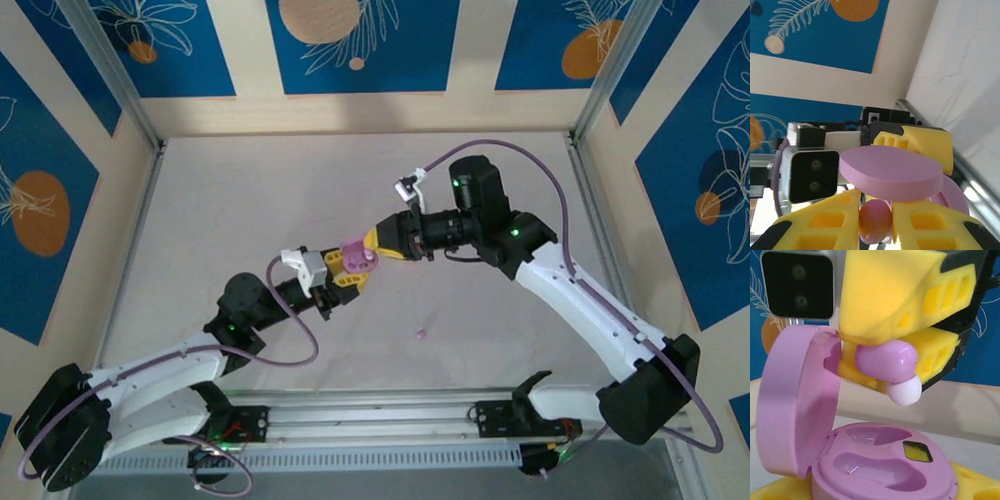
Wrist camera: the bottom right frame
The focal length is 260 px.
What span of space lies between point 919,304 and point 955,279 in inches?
0.83

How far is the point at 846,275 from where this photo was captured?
3.33 inches

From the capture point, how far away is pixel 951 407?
2.380 ft

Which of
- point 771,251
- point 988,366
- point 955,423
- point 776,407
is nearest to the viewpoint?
point 776,407

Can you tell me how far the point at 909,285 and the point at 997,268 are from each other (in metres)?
0.624

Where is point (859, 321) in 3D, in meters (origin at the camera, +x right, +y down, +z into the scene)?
(-0.005, -0.016, 0.080)

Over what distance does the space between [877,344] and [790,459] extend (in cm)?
4.2

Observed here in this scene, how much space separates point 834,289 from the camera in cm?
16.2

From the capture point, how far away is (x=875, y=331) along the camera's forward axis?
79mm

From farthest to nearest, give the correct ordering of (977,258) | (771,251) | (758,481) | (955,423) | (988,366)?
(955,423)
(988,366)
(758,481)
(771,251)
(977,258)

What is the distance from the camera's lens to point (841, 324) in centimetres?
8.2

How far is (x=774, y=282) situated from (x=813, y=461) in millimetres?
119

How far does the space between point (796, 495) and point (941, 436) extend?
25.03 inches

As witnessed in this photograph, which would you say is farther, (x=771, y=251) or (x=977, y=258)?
(x=771, y=251)

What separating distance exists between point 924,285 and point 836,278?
0.311 ft

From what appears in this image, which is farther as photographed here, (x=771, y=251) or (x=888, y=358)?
(x=771, y=251)

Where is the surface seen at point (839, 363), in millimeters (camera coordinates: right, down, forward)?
(-12, -4, 93)

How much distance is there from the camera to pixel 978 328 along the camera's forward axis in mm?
644

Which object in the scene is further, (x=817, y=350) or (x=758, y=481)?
(x=758, y=481)

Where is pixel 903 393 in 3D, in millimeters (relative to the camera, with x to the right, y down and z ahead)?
(9, 6, 84)

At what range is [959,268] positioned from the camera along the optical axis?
0.092 m

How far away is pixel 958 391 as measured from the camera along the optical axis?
0.706 m

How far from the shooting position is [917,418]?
0.778 m
